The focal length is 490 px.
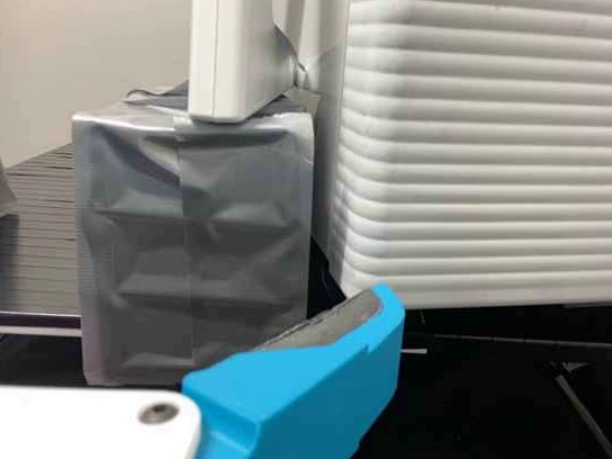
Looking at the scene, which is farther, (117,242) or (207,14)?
(117,242)

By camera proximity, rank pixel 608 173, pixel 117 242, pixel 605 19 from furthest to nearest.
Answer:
pixel 117 242 > pixel 608 173 > pixel 605 19

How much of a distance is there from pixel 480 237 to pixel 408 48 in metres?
0.078

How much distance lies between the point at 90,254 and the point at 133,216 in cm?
2.8

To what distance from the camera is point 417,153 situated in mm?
177

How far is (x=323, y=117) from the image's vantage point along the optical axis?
228 mm

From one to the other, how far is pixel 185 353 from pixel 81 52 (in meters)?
0.807

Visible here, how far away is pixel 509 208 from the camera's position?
0.617ft

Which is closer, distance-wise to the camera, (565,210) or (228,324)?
(565,210)

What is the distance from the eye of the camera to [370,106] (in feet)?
0.576

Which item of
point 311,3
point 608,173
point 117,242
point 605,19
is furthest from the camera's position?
point 311,3

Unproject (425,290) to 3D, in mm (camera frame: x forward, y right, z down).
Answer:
(202, 50, 26)

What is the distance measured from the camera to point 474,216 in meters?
0.189

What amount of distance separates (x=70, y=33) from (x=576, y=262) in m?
0.906

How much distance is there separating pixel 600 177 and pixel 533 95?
44 mm

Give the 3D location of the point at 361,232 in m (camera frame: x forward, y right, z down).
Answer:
(0.195, 0.022, 0.001)

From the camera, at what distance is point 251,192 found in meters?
0.202

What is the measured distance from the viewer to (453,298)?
204 millimetres

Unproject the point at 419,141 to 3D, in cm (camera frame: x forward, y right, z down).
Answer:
(17.6, 4.1, -3.2)

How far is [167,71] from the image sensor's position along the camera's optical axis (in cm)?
87.5

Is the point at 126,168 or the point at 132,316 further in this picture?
the point at 132,316

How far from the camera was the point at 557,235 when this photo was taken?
0.637 ft

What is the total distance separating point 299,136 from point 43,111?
875 mm
